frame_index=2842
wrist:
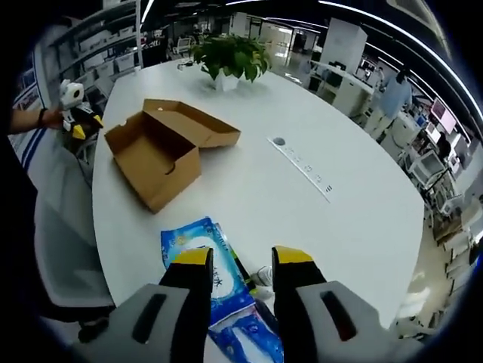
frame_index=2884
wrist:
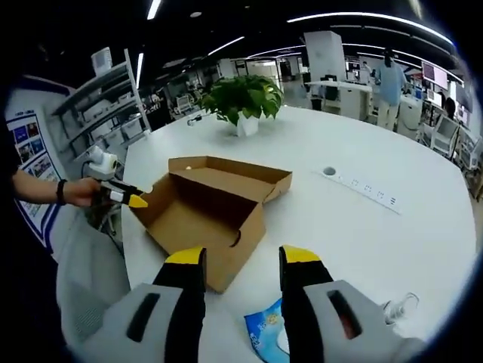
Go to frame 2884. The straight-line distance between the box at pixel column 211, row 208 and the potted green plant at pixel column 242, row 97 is 0.454 meters.
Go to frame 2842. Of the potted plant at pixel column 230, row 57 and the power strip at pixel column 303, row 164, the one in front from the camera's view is the power strip.
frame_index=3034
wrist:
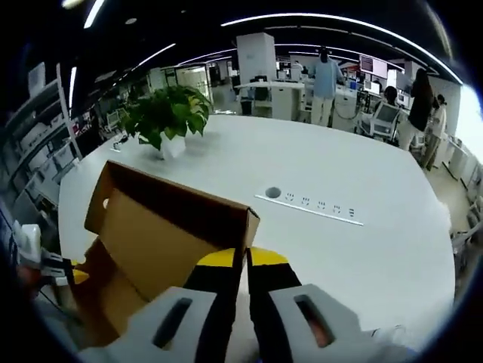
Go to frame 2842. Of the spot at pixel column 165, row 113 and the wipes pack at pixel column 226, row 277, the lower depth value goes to the wipes pack at pixel column 226, row 277.
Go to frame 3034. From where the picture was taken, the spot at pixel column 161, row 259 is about 0.160 meters away.
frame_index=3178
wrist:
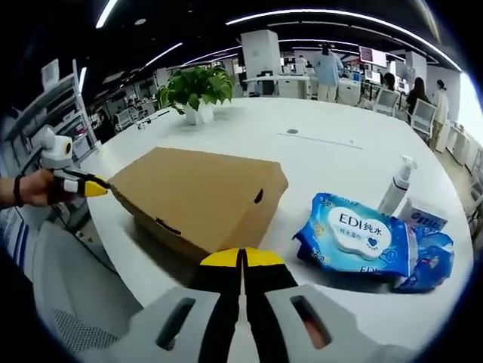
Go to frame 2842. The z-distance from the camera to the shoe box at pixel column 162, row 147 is 0.424 meters.
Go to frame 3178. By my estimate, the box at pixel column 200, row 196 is 0.171 meters from the camera.
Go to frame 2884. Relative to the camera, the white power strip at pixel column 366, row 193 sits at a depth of 0.315 meters.
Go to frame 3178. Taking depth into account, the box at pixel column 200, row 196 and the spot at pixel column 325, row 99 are 2.744 meters apart.
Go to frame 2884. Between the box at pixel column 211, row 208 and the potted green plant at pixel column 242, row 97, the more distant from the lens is the potted green plant.
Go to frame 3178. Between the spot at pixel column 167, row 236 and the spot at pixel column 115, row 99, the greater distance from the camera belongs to the spot at pixel column 115, row 99.
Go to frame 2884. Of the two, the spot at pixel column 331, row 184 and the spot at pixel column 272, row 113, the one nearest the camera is the spot at pixel column 331, row 184.
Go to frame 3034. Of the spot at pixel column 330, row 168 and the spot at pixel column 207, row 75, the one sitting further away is the spot at pixel column 207, row 75.
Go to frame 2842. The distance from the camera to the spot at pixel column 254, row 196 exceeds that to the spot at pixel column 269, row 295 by 0.171 meters.
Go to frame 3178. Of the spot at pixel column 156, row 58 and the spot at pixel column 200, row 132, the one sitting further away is the spot at pixel column 156, row 58.
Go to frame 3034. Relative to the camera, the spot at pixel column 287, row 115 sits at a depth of 2.675 meters.
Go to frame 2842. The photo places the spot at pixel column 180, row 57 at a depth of 3.624 meters.
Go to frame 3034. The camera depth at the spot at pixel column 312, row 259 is 0.250 meters.
